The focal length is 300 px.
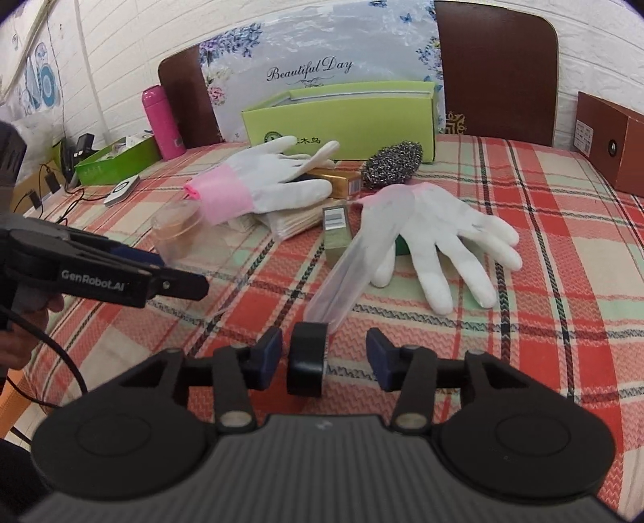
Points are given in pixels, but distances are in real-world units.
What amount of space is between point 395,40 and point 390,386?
0.508 meters

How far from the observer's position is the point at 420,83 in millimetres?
414

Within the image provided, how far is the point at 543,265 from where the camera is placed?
0.204m

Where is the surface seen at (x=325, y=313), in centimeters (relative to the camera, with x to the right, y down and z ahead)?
(0.2, 3.5, 19.8)

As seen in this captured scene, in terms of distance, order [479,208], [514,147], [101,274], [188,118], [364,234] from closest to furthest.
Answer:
[101,274]
[364,234]
[479,208]
[514,147]
[188,118]

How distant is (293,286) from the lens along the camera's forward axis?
233 mm

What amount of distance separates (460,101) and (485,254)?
13.24 inches

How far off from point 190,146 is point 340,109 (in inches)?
19.74

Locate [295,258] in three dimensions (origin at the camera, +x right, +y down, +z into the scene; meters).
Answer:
(-0.023, -0.002, 0.259)

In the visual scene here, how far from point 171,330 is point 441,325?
7.96 inches

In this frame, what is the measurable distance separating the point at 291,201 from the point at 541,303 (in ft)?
0.781

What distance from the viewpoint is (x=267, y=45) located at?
1.491 feet

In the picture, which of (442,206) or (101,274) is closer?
(101,274)

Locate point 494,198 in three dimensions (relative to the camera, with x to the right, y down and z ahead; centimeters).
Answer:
(19.2, -6.9, 28.9)

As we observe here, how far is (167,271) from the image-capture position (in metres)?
0.159

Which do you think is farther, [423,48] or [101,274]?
[423,48]

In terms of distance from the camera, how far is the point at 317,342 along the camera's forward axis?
13.3cm

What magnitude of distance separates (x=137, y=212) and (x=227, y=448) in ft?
1.573

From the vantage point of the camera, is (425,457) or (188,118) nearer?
(425,457)

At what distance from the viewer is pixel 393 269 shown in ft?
0.706

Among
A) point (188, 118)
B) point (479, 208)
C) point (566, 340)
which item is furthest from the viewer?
point (188, 118)

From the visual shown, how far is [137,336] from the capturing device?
212mm

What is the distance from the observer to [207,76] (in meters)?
0.527
